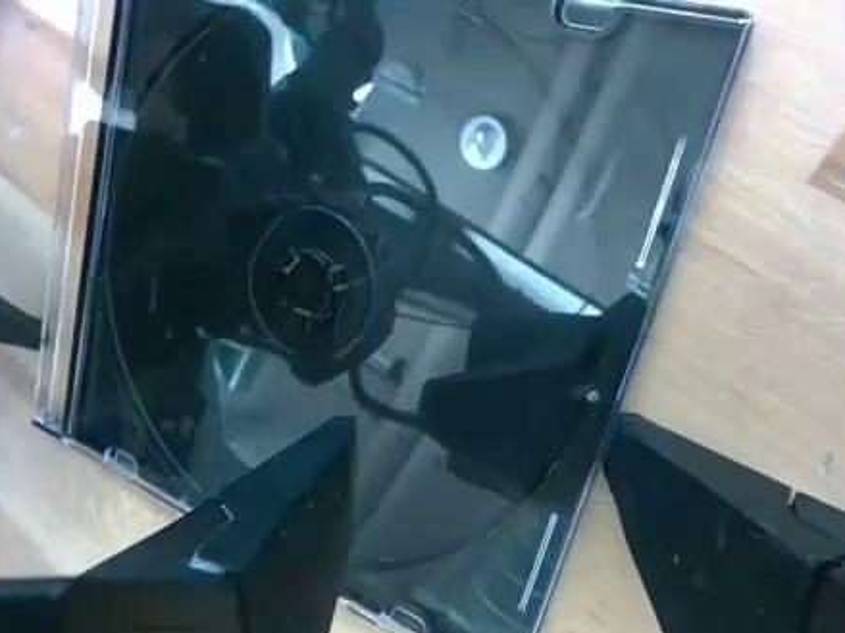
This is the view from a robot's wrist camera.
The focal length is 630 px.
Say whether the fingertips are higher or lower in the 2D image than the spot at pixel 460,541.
higher
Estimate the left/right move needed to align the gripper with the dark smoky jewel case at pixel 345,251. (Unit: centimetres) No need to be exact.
left: 3 centimetres
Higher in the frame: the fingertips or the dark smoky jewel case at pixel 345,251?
the dark smoky jewel case at pixel 345,251
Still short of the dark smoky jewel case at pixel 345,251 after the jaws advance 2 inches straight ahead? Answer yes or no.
no
